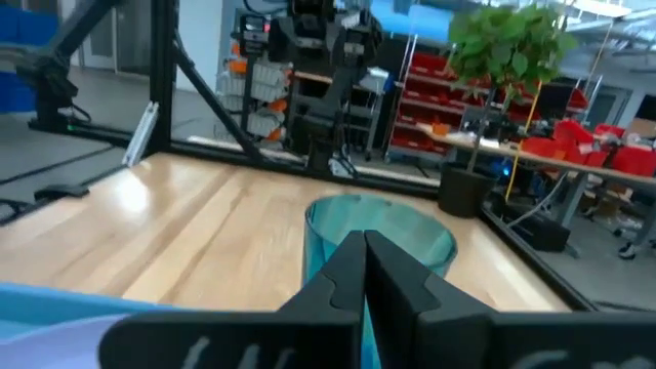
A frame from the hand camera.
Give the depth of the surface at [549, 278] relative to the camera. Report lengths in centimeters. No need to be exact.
Approx. 49 cm.
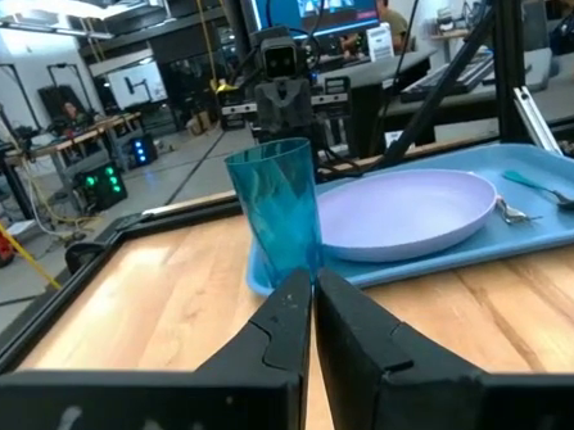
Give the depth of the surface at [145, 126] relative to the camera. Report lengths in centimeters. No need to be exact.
Approx. 579 cm.
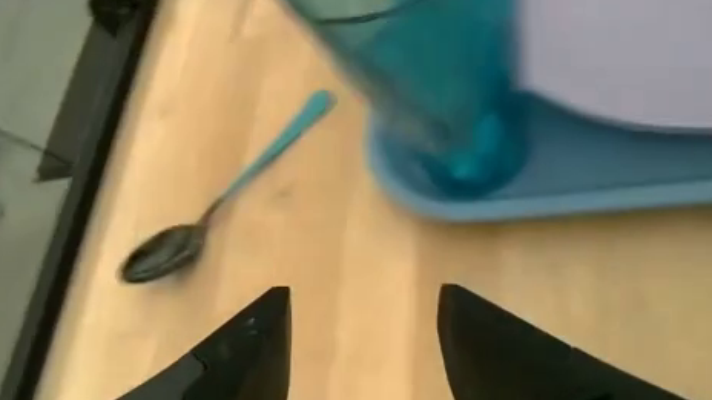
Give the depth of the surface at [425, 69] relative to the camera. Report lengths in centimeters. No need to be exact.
Approx. 19 cm.
